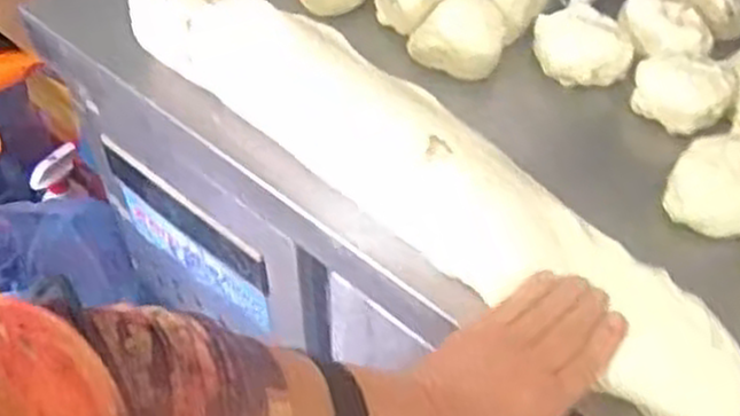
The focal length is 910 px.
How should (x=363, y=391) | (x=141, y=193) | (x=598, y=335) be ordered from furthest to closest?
1. (x=141, y=193)
2. (x=598, y=335)
3. (x=363, y=391)

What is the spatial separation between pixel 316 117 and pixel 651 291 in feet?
0.815

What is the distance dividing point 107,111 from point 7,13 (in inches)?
8.40

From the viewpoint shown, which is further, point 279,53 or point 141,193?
point 141,193

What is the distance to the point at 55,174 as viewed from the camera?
1.286 meters

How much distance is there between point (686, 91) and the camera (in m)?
0.650

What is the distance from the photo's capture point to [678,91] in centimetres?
65.3

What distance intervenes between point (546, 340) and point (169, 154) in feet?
1.250

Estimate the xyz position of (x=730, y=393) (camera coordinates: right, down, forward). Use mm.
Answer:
(204, 105, 513)

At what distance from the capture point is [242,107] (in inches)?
25.67

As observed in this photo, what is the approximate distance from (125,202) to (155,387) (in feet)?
1.832

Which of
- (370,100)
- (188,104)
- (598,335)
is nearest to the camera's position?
(598,335)

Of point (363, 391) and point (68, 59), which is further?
point (68, 59)

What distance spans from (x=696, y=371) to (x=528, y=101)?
0.269m

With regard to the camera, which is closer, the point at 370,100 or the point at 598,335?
the point at 598,335

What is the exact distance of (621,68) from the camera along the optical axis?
678mm

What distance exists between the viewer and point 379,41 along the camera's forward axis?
743mm

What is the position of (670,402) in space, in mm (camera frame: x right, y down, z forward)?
(171, 111, 518)

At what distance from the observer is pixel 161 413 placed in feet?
1.158

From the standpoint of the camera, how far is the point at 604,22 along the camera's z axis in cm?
69.2

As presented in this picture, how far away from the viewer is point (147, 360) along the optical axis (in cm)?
36.4

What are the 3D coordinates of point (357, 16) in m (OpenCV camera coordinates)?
(-0.010, -0.158, 0.748)

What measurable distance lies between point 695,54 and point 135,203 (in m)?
0.523
